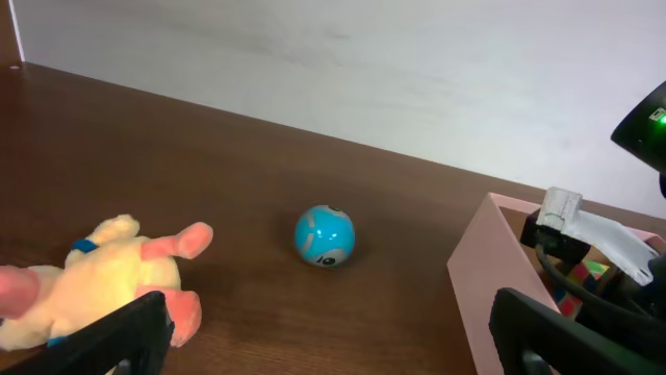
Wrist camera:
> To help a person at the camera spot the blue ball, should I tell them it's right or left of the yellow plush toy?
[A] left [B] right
[B] right
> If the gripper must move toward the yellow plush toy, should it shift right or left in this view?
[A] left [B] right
[A] left
